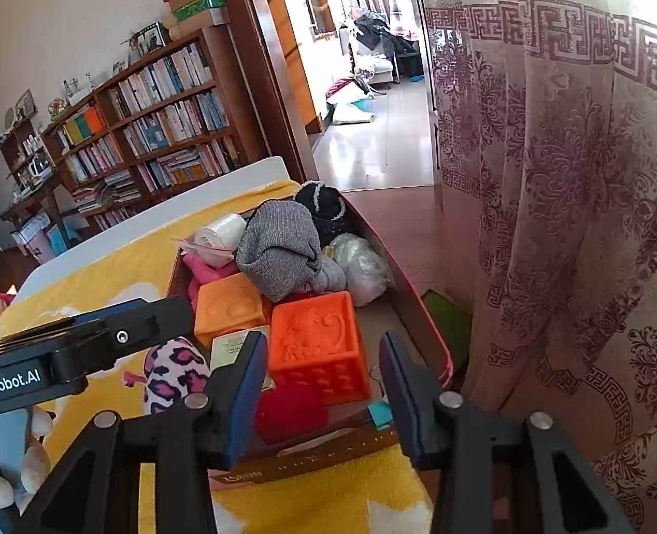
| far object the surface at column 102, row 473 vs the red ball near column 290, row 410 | The red ball near column 290, row 410. |
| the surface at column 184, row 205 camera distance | 22.4 inches. |
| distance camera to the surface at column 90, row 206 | 71.1 inches. |
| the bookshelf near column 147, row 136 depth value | 57.8 inches. |
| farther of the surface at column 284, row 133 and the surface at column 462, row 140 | The surface at column 284, row 133. |
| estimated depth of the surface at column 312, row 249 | 8.3 inches. |
